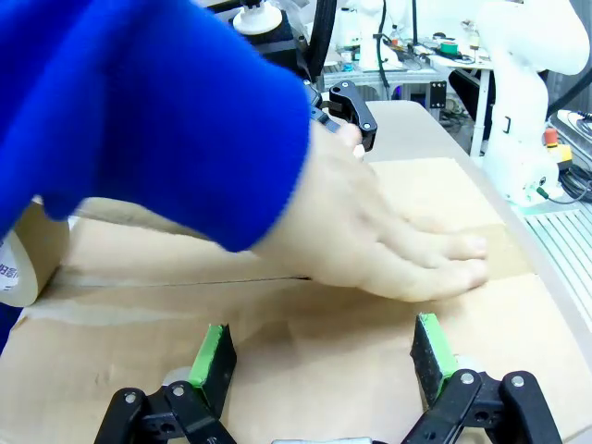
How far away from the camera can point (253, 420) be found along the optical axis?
0.115 meters

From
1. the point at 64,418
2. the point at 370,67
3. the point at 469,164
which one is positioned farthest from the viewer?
the point at 370,67

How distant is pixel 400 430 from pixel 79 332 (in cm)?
17.9

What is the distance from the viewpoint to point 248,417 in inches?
4.59

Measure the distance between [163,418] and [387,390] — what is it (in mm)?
85

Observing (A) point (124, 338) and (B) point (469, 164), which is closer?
(A) point (124, 338)

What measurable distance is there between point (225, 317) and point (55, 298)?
0.454 ft

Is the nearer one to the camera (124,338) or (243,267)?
(124,338)

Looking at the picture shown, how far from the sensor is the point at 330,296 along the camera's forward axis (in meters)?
0.180

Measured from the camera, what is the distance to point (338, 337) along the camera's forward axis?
0.471 ft

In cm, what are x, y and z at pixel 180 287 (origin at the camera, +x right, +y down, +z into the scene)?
(-6.9, 3.6, 19.3)

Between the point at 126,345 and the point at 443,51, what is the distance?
176.2 centimetres

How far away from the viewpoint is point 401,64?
4.863 ft

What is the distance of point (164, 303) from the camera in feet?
0.601

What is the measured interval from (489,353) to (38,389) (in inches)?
8.85

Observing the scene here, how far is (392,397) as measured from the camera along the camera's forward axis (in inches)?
4.63

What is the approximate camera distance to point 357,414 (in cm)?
11.3

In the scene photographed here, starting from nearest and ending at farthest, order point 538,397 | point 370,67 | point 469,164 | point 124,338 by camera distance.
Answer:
point 538,397 < point 124,338 < point 469,164 < point 370,67

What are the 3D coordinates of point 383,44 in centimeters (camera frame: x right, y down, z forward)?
(43.8, -91.3, 147.5)

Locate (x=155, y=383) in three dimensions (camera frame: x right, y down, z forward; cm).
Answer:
(-6.2, 7.0, 13.0)

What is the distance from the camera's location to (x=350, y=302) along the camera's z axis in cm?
16.9

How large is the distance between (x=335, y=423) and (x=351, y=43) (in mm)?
2107

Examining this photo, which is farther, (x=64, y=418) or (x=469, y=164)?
(x=469, y=164)
